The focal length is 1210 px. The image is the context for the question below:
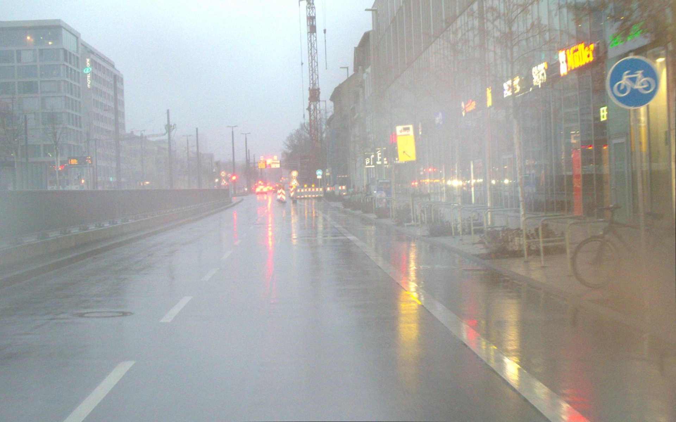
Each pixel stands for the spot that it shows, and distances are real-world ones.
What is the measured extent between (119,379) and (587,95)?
6.77m

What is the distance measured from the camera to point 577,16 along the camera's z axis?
14.0m

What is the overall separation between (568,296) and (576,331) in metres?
0.41

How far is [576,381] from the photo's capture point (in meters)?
14.0

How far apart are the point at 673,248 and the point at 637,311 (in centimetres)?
86

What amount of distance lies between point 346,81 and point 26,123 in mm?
18269

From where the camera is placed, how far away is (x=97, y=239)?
95.8 feet

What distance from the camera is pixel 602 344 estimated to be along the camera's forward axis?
548 inches

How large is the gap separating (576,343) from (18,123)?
43.7m

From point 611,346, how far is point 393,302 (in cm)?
2602

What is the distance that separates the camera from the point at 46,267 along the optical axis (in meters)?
22.2

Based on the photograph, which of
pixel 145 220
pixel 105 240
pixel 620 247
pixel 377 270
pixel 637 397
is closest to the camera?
pixel 637 397

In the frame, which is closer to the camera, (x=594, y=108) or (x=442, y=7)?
(x=594, y=108)

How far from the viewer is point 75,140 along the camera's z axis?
211 feet

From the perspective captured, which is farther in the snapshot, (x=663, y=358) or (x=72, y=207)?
(x=72, y=207)

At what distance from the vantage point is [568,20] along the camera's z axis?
45.7 ft

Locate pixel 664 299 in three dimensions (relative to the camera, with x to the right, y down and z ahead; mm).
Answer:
(3777, 1060, 13879)

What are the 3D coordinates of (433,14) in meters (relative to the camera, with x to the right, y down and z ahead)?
(3.42, -6.66, 42.03)

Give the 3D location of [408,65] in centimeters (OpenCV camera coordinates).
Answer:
(253, -490, 4224)

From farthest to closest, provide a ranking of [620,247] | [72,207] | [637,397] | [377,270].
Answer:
[377,270]
[72,207]
[620,247]
[637,397]

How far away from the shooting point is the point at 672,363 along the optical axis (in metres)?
13.7

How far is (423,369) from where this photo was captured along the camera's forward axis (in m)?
42.4

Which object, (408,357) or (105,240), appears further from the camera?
(408,357)
